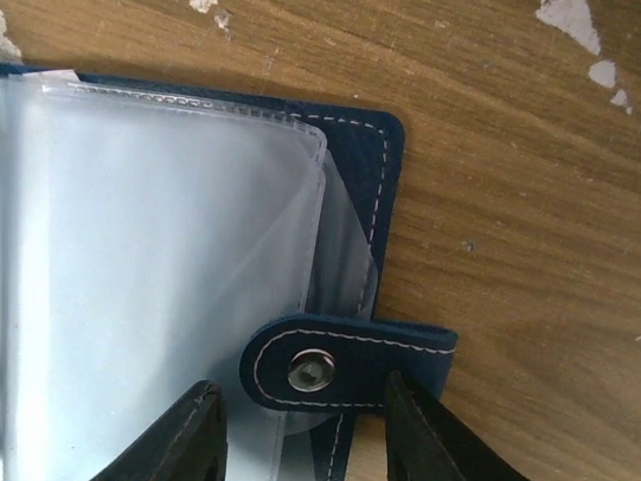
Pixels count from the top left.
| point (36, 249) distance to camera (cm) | 8.8 |
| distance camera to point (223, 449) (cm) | 8.5 |
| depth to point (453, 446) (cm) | 6.5 |
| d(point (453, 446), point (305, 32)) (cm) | 7.5 |
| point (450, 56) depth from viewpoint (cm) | 8.6 |
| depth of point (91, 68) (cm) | 9.1 |
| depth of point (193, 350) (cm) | 9.2 |
